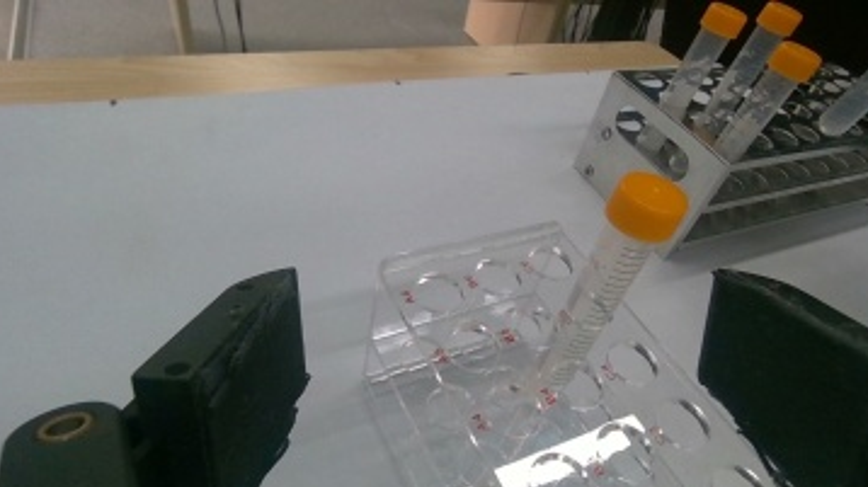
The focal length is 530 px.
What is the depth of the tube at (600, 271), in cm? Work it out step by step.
Actual span ~ 6.2 cm
Endpoints: (551, 341), (666, 179)
Span in pixels = sqrt((666 - 551)**2 + (341 - 179)**2) = 199 px
Distance from the camera = focal length * actual span / span in pixels = 530 * 6.2 / 199 = 16.5 cm
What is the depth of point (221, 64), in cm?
43.1
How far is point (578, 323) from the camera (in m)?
0.181
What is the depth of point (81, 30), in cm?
175.8
